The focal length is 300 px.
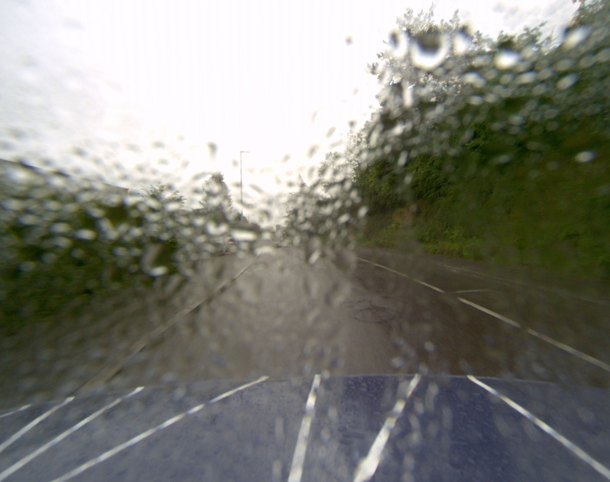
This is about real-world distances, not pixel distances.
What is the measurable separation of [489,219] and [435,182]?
4847 mm

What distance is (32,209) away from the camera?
4.69m

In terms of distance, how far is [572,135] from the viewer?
866 cm

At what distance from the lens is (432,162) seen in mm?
16388

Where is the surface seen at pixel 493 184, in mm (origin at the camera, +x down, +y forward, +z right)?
(-2285, 11444, 7599)

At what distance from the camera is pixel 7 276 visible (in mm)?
4355

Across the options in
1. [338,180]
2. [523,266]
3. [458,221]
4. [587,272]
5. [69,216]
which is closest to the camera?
[69,216]

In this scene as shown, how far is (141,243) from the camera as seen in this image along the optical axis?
8683 millimetres

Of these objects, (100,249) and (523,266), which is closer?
(100,249)

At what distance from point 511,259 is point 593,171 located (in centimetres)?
321

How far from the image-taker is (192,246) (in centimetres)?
1753

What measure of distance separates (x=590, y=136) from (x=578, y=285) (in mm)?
4245

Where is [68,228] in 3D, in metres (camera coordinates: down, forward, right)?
(-0.25, 5.90, -4.49)

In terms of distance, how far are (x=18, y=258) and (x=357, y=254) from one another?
1612cm

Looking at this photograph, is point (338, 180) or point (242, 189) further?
point (338, 180)

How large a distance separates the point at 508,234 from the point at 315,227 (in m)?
44.2

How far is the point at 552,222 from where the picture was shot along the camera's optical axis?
847cm

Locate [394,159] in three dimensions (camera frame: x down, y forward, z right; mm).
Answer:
(-6332, 22281, 6964)

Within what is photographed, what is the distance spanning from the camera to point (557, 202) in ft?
28.0

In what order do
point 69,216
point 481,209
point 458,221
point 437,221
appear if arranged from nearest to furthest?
1. point 69,216
2. point 481,209
3. point 458,221
4. point 437,221

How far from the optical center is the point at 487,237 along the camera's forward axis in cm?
1084

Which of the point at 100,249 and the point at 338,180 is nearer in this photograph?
the point at 100,249

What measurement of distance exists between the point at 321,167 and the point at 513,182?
42.7 metres
